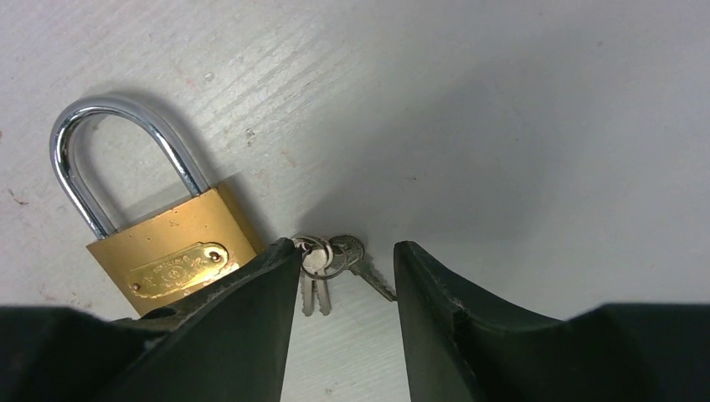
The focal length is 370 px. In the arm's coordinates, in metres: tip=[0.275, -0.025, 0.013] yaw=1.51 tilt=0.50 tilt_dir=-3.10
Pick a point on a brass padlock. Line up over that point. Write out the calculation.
Brass padlock: pixel (163, 257)
Going straight down, the gripper lands at: (346, 235)
Offset right in the image: about -0.075 m
Offset up in the image: about -0.006 m
Image right, in the arm's axes = (cos(yaw), sin(yaw)) = (cos(1.51), sin(1.51)) = (0.061, 0.998)
Image up, in the arm's axes = (-sin(yaw), cos(yaw)) = (-0.998, 0.061)
Move = offset right * image right + offset up * image up = -0.075 * (0.061, 0.998) + (-0.006) * (-0.998, 0.061) = (0.001, -0.075) m
New position = tip + move = (0.275, -0.025) + (0.001, -0.075) = (0.276, -0.100) m
Distance to move = sqrt(0.001^2 + (-0.075)^2) = 0.075 m
Lined up already (within 0.02 m)? 0.075 >= 0.02, so no
